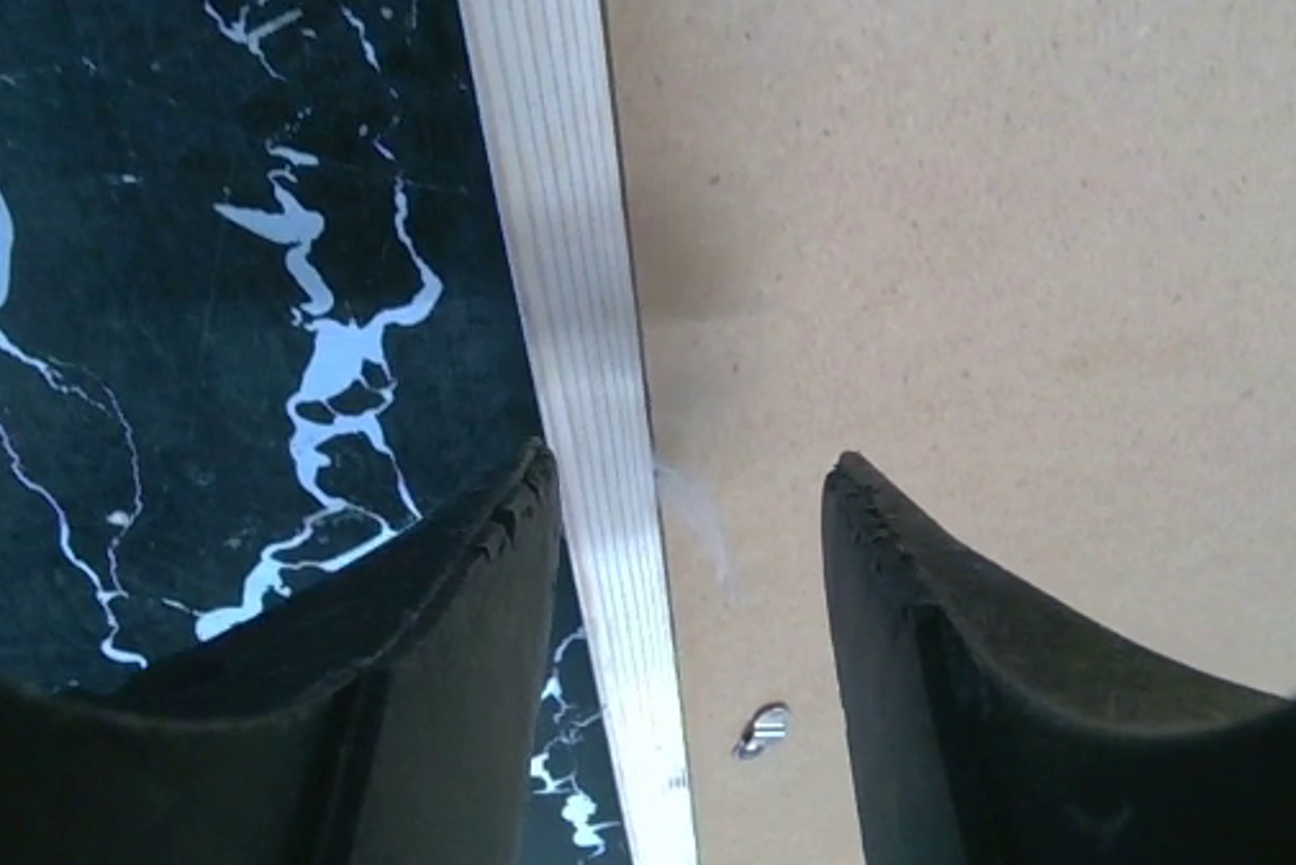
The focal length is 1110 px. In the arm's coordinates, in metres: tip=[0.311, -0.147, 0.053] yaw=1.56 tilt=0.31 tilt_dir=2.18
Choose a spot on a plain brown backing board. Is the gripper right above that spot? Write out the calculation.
Plain brown backing board: at (1210, 62)
Spot straight below the gripper: (648, 350)
Error right in the picture ≈ 0.083 m
Error up in the picture ≈ 0.037 m
Picture right, in the arm's axes = (cos(yaw), sin(yaw)) = (cos(1.56), sin(1.56)) = (0.011, 1.000)
Picture up, in the arm's axes = (-sin(yaw), cos(yaw)) = (-1.000, 0.011)
Move = error right × picture right + error up × picture up = 0.083 × (0.011, 1.000) + 0.037 × (-1.000, 0.011) = (-0.036, 0.083) m
New position = tip + move = (0.311, -0.147) + (-0.036, 0.083) = (0.275, -0.064) m
Length of the move = √((-0.036)² + 0.083²) = 0.090 m
Lined up (within 0.02 m)? 0.090 ≥ 0.02, so no
